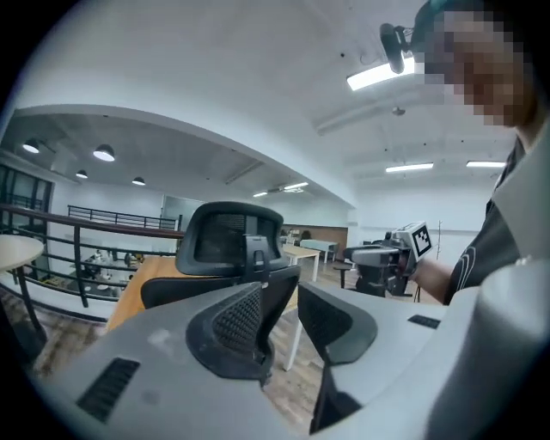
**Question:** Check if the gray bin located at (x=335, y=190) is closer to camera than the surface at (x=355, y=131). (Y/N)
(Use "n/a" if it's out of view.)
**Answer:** n/a

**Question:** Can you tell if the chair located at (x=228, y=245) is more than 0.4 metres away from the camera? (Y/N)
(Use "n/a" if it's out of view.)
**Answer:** N.

